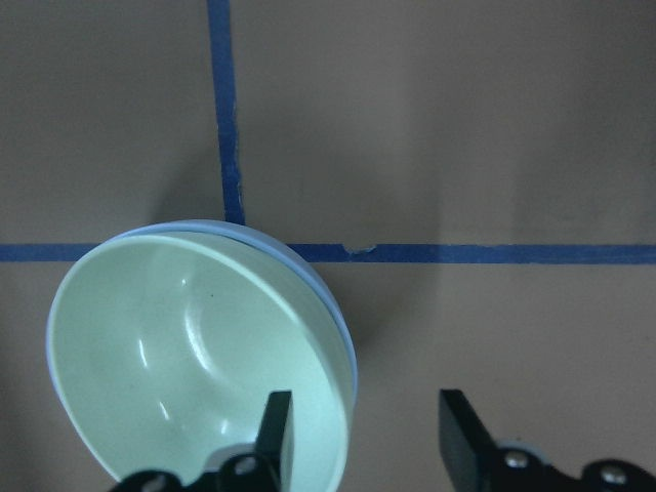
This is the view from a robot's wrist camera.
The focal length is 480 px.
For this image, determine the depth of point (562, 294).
About 23.7 cm.

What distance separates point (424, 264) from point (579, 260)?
About 7.4 cm.

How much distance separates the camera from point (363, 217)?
About 23.3 cm.

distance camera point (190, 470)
About 23.0 cm.

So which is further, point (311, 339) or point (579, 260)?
Point (579, 260).

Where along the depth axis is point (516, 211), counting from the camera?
About 22.5 cm.

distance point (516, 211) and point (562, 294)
About 5.0 cm.

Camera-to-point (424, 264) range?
About 23.8 cm.

